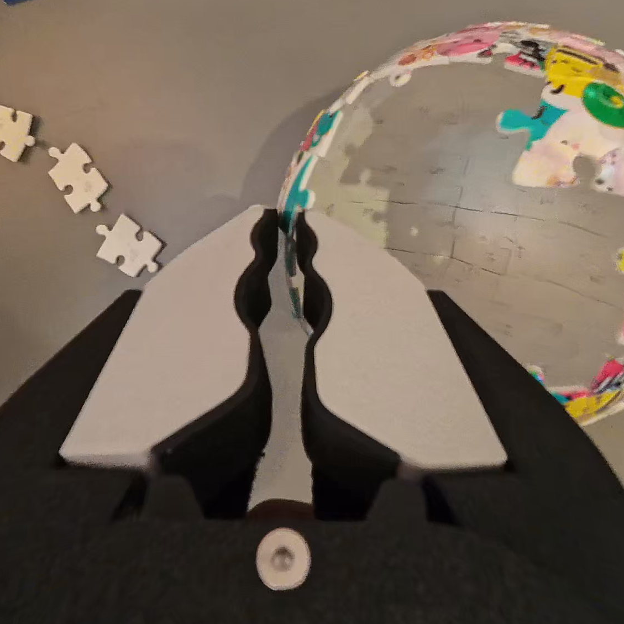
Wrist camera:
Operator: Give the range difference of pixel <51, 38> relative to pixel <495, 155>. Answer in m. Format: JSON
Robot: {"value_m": 0.123}
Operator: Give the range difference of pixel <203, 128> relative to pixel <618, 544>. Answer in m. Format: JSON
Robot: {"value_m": 0.160}
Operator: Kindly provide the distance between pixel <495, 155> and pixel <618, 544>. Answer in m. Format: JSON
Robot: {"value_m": 0.070}
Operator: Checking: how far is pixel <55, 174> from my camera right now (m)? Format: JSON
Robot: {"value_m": 0.229}
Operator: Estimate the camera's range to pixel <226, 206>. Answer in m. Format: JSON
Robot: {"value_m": 0.229}
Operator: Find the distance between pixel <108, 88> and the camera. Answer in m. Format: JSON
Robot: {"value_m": 0.220}
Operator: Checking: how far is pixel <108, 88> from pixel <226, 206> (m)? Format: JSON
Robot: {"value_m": 0.092}
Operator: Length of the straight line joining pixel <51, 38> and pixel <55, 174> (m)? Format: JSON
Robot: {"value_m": 0.075}
